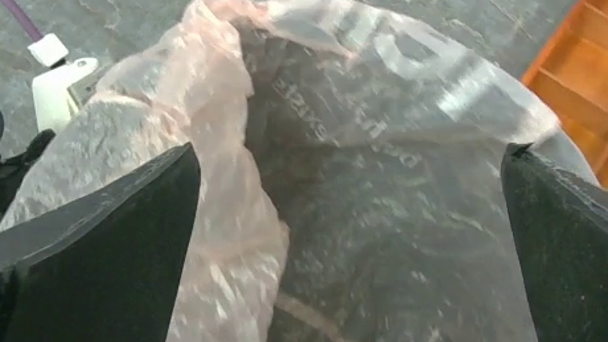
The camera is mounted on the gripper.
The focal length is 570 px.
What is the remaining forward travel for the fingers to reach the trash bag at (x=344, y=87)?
About 89 mm, forward only.
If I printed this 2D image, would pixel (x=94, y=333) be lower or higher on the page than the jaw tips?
Pixel (x=94, y=333) is lower in the 2D image.
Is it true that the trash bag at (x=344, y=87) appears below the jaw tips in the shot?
No.
